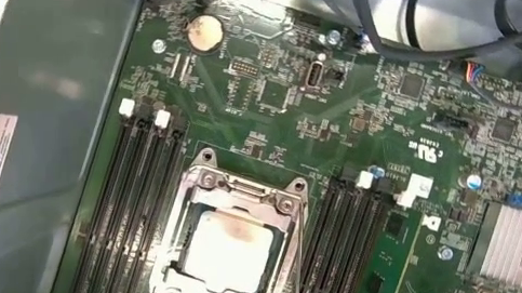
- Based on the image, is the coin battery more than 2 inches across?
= no
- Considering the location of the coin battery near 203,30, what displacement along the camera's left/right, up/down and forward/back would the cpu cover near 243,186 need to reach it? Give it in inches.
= left 0.9, up 3.5, back 0.0
